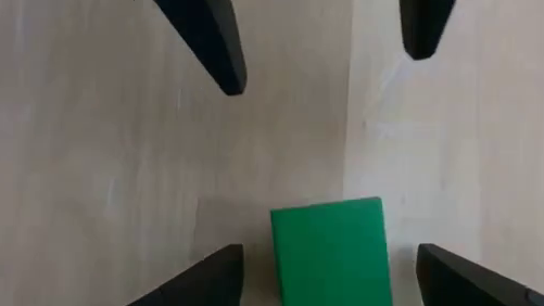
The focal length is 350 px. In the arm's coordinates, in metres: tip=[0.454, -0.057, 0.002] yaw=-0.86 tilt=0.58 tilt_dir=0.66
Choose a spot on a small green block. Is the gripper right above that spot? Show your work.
Small green block: pixel (336, 270)
Where the gripper would land: (326, 257)
Gap right in the picture ≈ 0.000 m
Gap up in the picture ≈ -0.004 m
Picture right, in the arm's axes = (cos(yaw), sin(yaw)) = (cos(-0.86), sin(-0.86)) = (0.652, -0.758)
Picture up, in the arm's axes = (-sin(yaw), cos(yaw)) = (0.758, 0.652)
Move = gap right × picture right + gap up × picture up = 0.000 × (0.652, -0.758) + (-0.004) × (0.758, 0.652) = (-0.003, -0.003) m
Target = tip + move = (0.454, -0.057) + (-0.003, -0.003) = (0.451, -0.060) m
Length of the move = √((-0.003)² + (-0.003)²) = 0.004 m
Lined up (within 0.02 m)? 0.004 < 0.02, so yes
